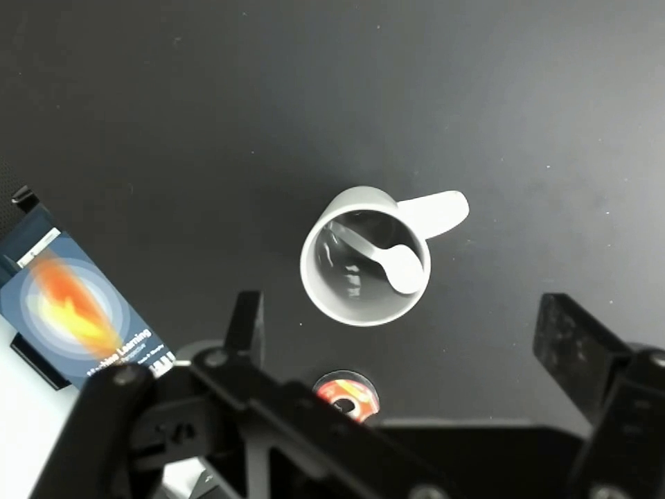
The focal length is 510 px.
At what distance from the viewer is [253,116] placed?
0.435 meters

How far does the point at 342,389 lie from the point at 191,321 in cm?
16.1

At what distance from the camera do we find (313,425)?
0.284 feet

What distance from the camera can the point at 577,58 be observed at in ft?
1.351

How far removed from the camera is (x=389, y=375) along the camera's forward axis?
19.57 inches

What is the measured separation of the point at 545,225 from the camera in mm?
449

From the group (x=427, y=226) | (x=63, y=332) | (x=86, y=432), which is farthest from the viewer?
(x=63, y=332)

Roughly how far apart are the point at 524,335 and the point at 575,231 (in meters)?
0.105

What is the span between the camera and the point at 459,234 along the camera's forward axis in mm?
455

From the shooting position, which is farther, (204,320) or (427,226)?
(204,320)

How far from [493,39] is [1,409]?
833 mm

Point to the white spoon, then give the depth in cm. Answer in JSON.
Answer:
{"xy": [404, 269], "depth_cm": 34.8}

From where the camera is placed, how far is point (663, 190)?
43.6 cm

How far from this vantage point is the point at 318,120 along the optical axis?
0.433 m

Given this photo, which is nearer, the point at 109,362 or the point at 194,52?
the point at 194,52

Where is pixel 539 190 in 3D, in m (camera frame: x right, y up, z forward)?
(0.175, 0.050, 0.441)

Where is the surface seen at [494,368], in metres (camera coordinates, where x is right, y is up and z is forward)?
(0.153, -0.113, 0.489)

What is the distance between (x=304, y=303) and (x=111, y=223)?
0.196m
